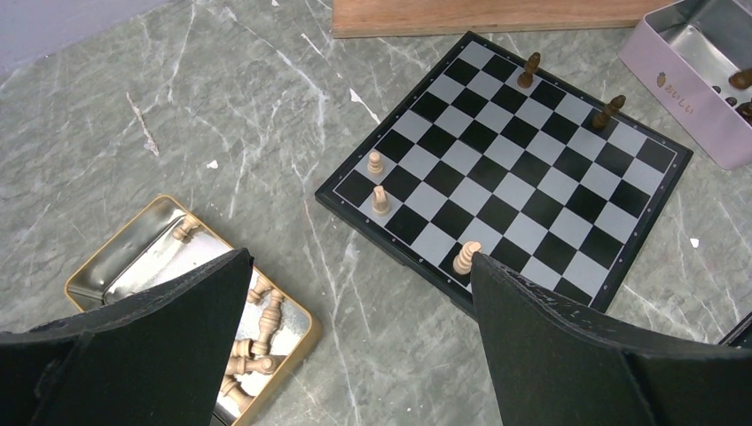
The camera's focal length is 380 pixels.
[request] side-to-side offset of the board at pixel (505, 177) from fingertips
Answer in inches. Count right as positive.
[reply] 5.4
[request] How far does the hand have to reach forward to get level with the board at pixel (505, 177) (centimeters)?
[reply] 19.6
